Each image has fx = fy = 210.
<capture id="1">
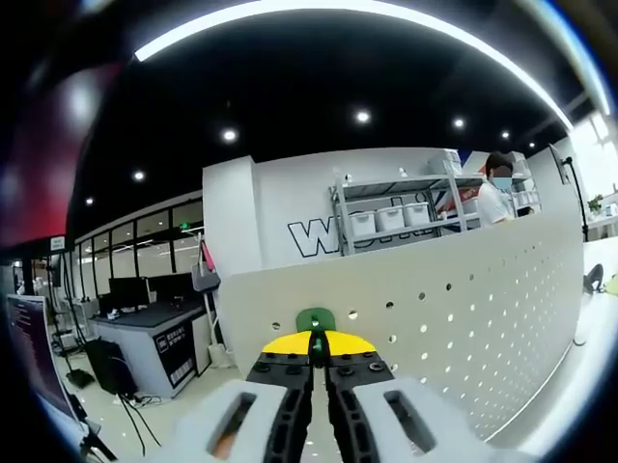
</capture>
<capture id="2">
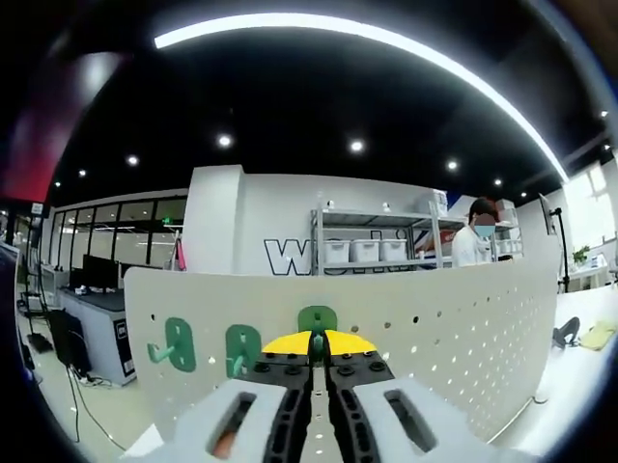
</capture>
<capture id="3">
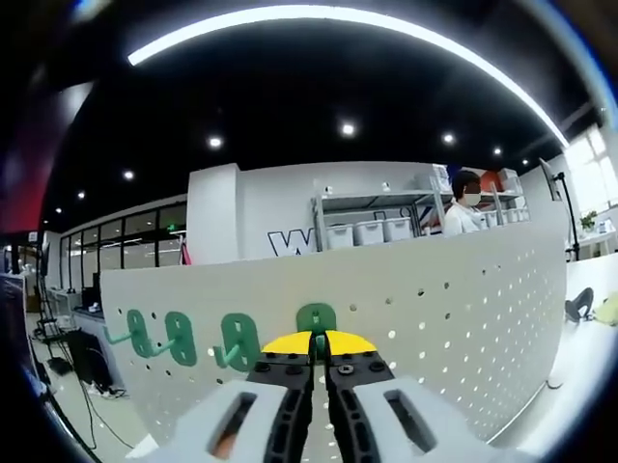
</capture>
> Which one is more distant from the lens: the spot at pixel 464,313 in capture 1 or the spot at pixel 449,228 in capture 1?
The spot at pixel 449,228 in capture 1, it's more distant.
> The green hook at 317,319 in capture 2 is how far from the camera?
That's 0.12 m.
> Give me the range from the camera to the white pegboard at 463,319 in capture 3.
0.13 m or so.
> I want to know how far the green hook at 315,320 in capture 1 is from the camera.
I'd estimate 0.12 m.
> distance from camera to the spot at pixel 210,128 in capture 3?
I'd estimate 2.14 m.
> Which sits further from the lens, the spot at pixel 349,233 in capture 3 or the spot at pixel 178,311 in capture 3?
I think the spot at pixel 349,233 in capture 3.
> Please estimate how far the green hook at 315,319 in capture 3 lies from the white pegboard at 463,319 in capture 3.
Approximately 0.13 m.
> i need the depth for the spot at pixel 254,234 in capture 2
2.57 m, roughly.
